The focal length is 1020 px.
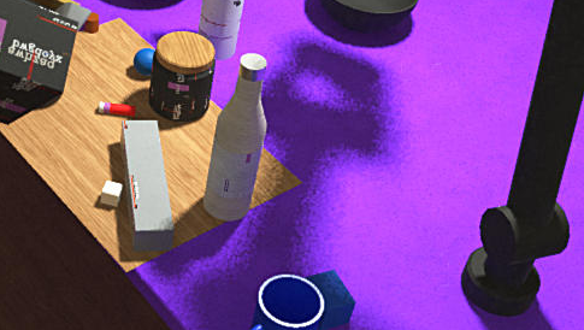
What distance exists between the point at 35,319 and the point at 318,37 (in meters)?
0.85

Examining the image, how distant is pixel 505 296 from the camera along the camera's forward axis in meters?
1.23

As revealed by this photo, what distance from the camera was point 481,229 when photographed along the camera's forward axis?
1.23m

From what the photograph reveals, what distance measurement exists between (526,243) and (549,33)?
0.807ft

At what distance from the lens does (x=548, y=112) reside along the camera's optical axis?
43.57 inches

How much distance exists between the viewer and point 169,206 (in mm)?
1234

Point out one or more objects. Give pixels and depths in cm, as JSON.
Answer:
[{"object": "ball", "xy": [143, 62], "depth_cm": 143.9}, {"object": "jar", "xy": [182, 76], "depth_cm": 134.9}]

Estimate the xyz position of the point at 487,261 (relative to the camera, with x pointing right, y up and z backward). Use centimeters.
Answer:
(23.4, -11.7, -125.0)

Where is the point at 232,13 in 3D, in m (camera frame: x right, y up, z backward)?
(-0.085, 0.218, -1.472)

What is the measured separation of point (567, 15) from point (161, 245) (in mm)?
528

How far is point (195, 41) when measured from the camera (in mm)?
1380

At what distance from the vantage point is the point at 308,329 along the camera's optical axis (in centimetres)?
107.5

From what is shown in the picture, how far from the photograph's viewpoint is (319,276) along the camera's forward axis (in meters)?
1.20

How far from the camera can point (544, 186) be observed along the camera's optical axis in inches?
45.30
